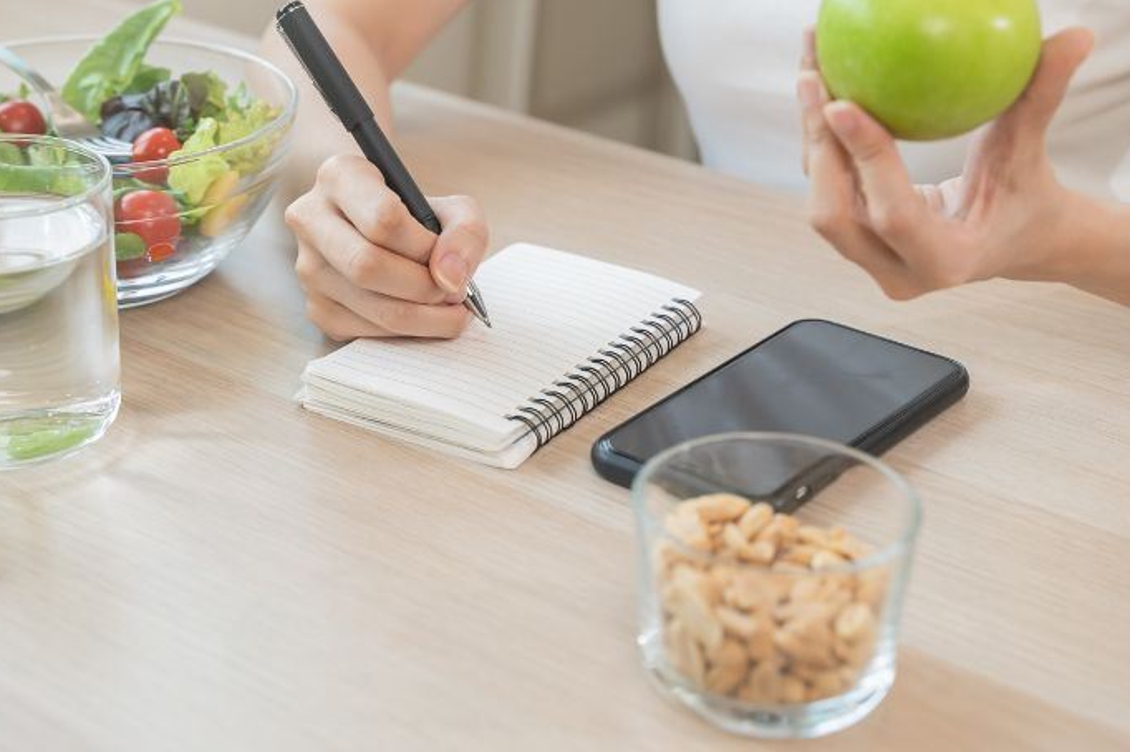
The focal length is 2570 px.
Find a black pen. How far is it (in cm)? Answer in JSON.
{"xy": [358, 123], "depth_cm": 94.4}
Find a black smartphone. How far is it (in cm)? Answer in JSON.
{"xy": [794, 396], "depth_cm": 89.6}
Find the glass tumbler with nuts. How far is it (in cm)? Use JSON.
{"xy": [772, 580], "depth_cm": 72.7}
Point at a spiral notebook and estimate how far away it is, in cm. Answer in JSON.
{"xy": [511, 361], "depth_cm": 90.9}
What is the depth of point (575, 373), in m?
0.903
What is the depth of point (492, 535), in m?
0.831
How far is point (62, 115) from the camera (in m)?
1.045
